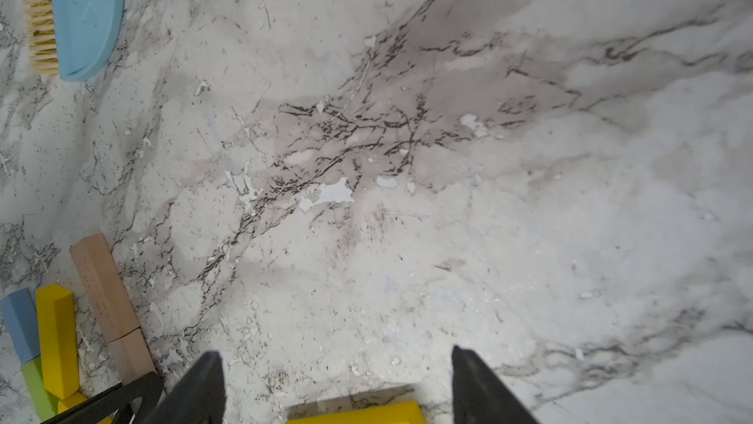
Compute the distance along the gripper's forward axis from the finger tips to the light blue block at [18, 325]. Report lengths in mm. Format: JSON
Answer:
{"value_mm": 170}
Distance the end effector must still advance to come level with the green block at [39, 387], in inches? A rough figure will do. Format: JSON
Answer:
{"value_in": 6}
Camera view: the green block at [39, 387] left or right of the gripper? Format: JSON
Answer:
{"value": "left"}
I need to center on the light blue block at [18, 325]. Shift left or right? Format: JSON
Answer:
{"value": "left"}
